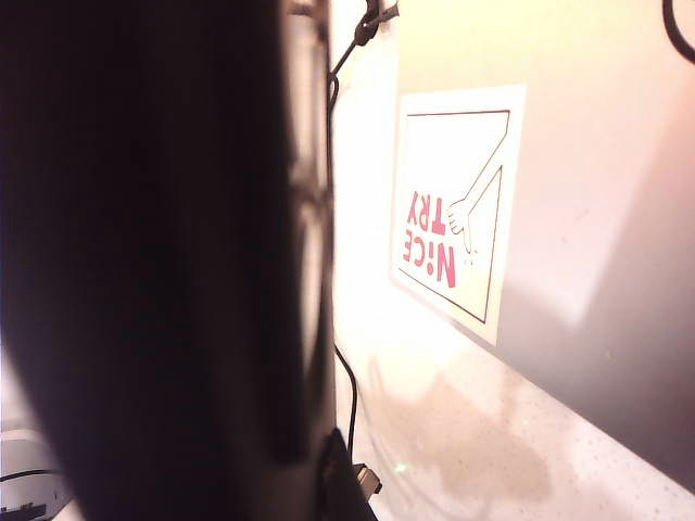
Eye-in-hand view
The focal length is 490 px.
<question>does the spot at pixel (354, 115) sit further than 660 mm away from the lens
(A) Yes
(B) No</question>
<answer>(B) No</answer>
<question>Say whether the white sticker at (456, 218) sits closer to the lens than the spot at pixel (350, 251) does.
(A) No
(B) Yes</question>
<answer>(B) Yes</answer>
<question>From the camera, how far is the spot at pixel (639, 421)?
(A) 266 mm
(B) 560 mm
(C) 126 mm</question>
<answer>(C) 126 mm</answer>
